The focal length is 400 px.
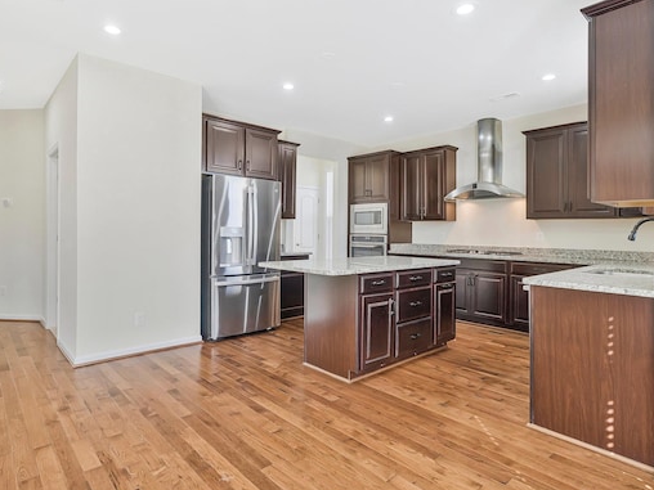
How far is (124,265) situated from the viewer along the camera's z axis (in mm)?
3666

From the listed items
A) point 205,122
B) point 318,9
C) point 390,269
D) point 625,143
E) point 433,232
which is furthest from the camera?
point 433,232

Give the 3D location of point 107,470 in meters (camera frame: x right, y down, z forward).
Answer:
(-1.09, 1.12, 1.94)

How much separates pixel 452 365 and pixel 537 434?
1239mm

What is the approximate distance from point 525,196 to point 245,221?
3599 millimetres

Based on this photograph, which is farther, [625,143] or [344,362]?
[344,362]

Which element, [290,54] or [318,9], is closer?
[318,9]

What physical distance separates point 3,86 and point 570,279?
18.5 feet

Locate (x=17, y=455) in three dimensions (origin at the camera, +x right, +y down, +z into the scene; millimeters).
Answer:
(-1627, 1108, 2031)

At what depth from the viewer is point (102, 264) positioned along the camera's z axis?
3.53 meters

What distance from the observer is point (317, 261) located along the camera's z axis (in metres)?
3.70

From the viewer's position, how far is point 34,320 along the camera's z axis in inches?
200

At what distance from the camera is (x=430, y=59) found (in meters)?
3.64

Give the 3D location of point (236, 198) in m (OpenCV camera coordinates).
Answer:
(-1.03, -0.52, 4.46)

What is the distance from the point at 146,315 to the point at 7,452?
1.80m

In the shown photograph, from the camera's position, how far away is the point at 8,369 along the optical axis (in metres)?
3.27

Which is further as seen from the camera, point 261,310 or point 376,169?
point 376,169

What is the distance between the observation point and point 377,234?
261 inches

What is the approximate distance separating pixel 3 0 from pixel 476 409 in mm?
4270

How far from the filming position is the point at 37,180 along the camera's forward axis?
5.21 metres

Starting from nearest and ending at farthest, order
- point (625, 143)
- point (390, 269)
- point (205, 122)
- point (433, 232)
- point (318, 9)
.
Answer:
point (625, 143) < point (318, 9) < point (390, 269) < point (205, 122) < point (433, 232)

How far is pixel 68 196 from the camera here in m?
3.62

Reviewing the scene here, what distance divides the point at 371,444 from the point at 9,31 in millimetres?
3978
